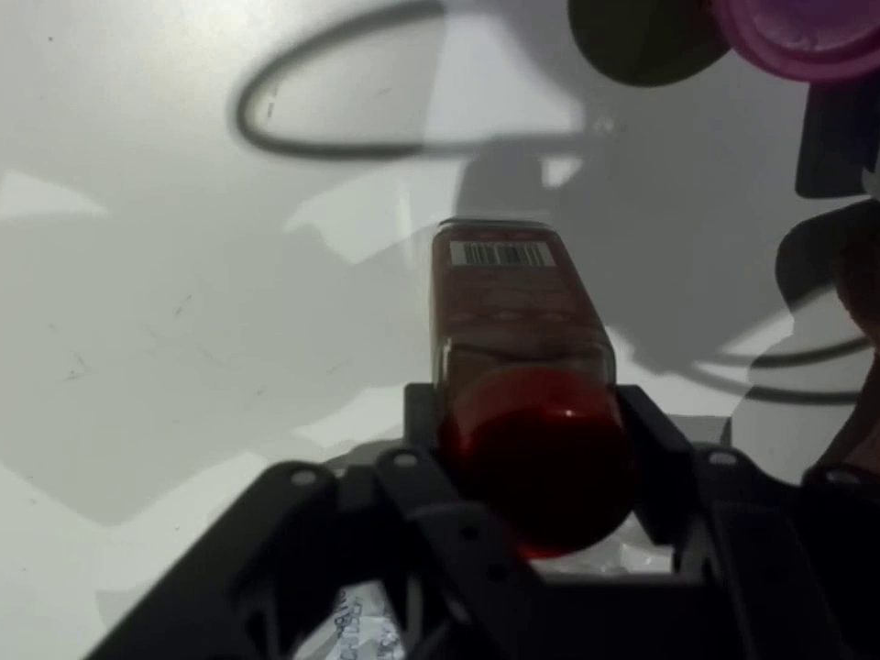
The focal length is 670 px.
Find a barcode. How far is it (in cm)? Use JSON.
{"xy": [470, 253], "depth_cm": 19.7}
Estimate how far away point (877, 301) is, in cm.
20.2
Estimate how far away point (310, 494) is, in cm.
11.2
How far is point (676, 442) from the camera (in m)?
0.14
